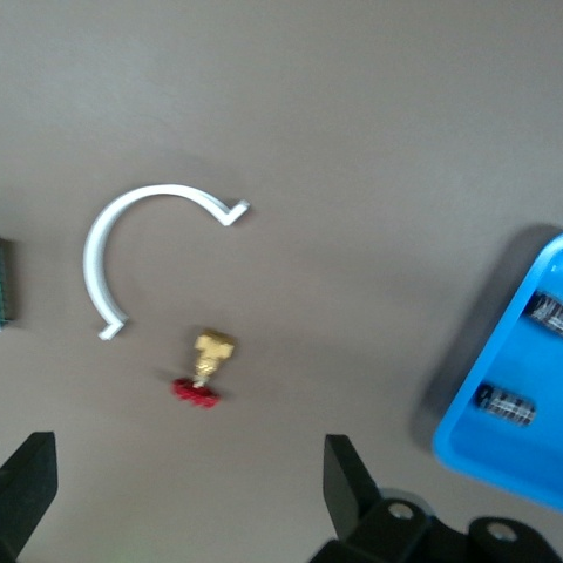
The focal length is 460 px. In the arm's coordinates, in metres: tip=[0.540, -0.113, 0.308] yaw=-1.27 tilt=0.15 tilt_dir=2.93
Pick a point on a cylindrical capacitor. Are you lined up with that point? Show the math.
Cylindrical capacitor: pixel (497, 401)
Where the gripper would land: (230, 281)
Error right in the picture ≈ 0.266 m
Error up in the picture ≈ -0.119 m
Picture right, in the arm's axes = (cos(yaw), sin(yaw)) = (cos(-1.27), sin(-1.27)) = (0.296, -0.955)
Picture up, in the arm's axes = (-sin(yaw), cos(yaw)) = (0.955, 0.296)
Move = error right · picture right + error up · picture up = 0.266 · (0.296, -0.955) + (-0.119) · (0.955, 0.296) = (-0.035, -0.289) m
New position = tip + move = (0.540, -0.113) + (-0.035, -0.289) = (0.505, -0.402) m
Length of the move = √((-0.035)² + (-0.289)²) = 0.291 m
Lined up (within 0.02 m)? 0.291 ≥ 0.02, so no
